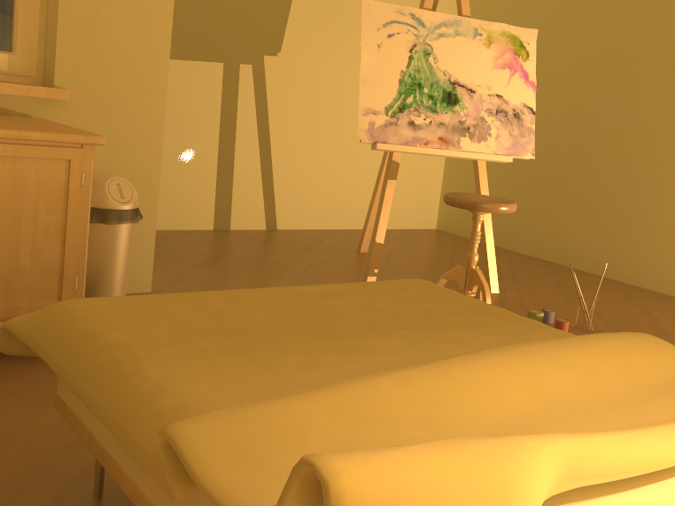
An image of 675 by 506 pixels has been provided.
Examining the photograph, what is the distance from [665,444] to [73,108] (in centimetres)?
263

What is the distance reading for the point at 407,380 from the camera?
128 centimetres

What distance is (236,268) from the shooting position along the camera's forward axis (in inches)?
164

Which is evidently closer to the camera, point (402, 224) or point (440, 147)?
point (440, 147)

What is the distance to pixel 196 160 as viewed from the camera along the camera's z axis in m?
5.01

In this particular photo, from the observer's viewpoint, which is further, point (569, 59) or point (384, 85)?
point (569, 59)

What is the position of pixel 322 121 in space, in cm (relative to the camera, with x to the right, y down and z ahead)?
(-10, -92, 550)

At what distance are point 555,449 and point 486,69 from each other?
3.38 metres

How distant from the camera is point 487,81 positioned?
13.5 feet

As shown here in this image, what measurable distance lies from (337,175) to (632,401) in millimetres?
4323

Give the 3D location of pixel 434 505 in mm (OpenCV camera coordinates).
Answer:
(113, 293, 922)

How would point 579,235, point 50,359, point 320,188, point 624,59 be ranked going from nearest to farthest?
point 50,359
point 624,59
point 579,235
point 320,188

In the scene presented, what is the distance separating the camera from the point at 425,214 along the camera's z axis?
6.26 metres

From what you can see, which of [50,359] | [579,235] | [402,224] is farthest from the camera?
[402,224]

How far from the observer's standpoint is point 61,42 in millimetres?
3049

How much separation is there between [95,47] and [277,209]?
2.43 meters

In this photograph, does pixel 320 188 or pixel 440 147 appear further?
pixel 320 188

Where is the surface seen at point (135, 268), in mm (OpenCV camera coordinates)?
(-865, 63, 3431)

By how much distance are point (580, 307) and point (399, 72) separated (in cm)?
146

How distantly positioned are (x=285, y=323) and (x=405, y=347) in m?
0.27

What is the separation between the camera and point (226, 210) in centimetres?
521

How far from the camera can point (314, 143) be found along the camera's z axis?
5.50 m

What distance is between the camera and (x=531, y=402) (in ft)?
4.51
